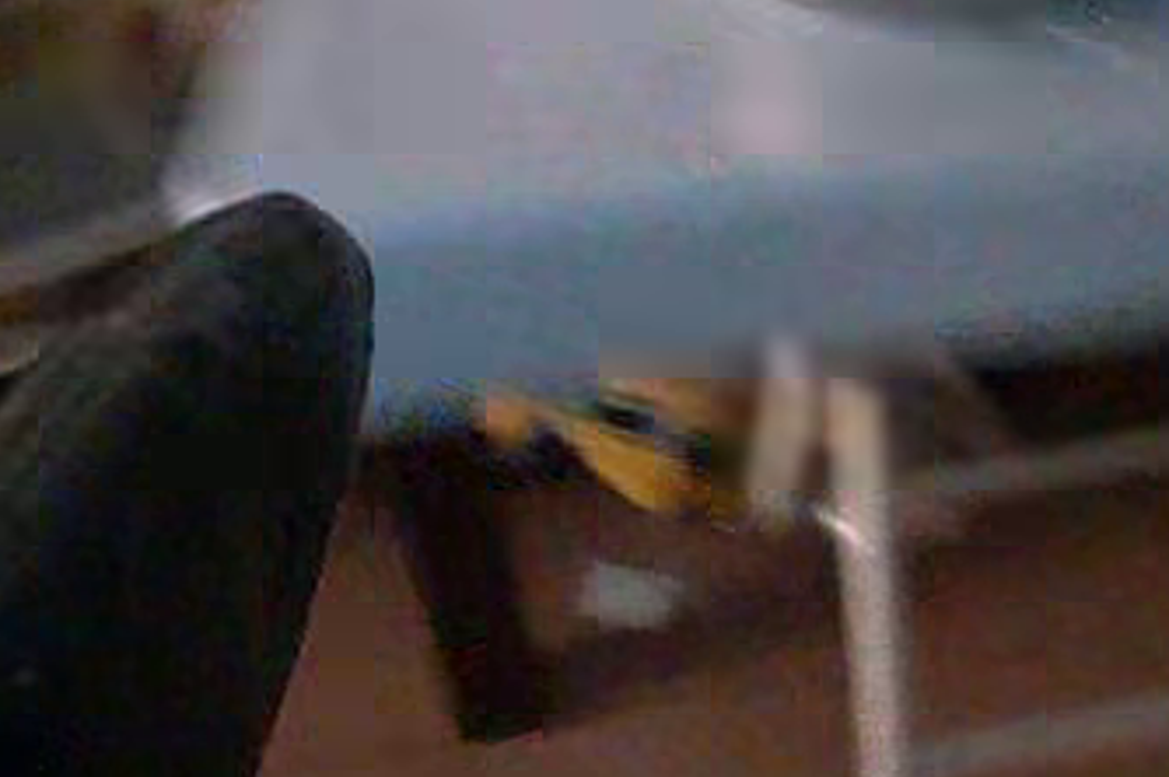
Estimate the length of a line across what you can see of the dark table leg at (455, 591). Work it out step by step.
Physical span ≈ 5.8 cm
Endpoints: (422, 599), (511, 580)
Span in the image = √((511 − 422)² + (599 − 580)²) = 91 px
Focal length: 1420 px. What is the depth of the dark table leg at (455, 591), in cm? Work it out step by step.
Depth = focal length × physical span / span in the image = 1420 × 5.8 / 91 = 90.5 cm
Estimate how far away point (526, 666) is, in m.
0.979
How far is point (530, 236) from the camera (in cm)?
26.8
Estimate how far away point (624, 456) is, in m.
1.005
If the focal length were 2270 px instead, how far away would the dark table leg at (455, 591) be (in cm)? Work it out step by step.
Depth = focal length × physical span / span in the image = 2270 × 5.8 / 91 = 144.7 cm
